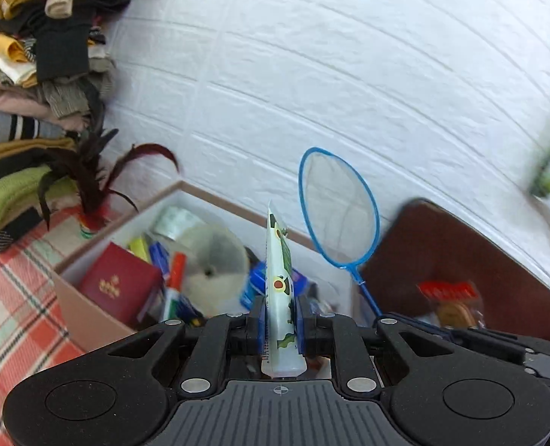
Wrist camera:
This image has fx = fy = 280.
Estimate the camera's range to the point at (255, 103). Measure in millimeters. 348 mm, roughly.
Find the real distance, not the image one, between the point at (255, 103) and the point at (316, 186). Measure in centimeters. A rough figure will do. Straight line: 14 cm.
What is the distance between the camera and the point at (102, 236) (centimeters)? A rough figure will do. I'd say 27 cm.
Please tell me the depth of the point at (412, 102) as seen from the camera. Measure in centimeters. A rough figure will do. That's 30 cm.
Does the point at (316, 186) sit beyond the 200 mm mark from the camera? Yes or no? yes
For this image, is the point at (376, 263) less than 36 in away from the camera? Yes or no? yes
